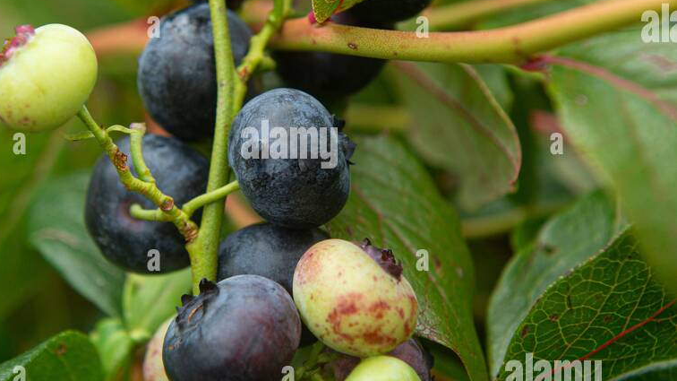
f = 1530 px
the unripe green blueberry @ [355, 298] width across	1.3cm
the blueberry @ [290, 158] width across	1.4cm
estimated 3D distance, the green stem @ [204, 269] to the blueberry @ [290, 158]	1.4cm
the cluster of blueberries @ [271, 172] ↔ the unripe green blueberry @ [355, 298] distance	1.4cm
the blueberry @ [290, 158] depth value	14.4cm
